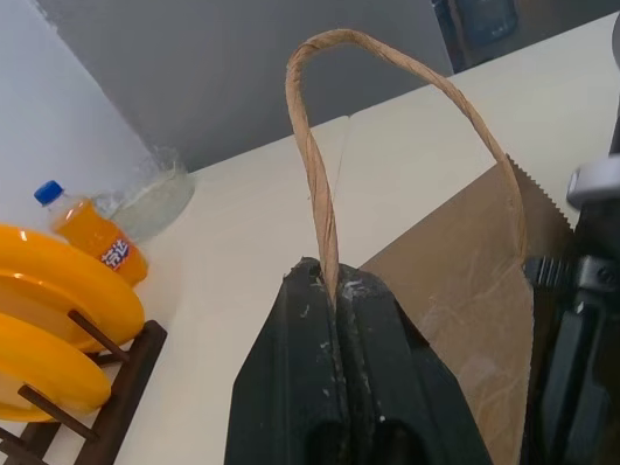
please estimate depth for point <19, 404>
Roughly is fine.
36 centimeters.

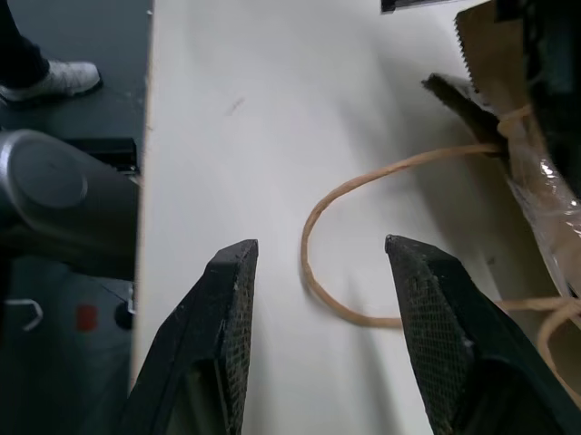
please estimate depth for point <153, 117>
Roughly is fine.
18 centimeters.

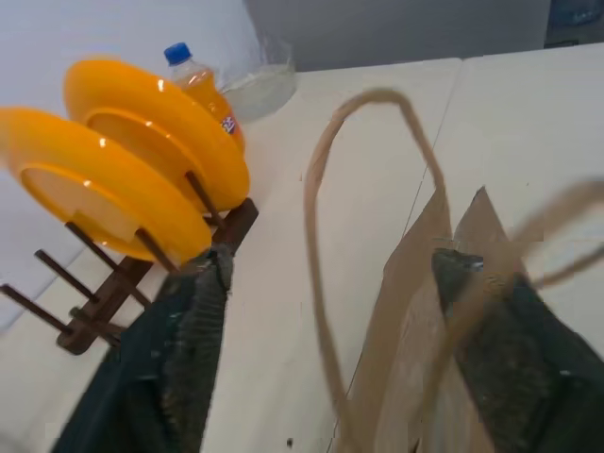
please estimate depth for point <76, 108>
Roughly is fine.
30 centimeters.

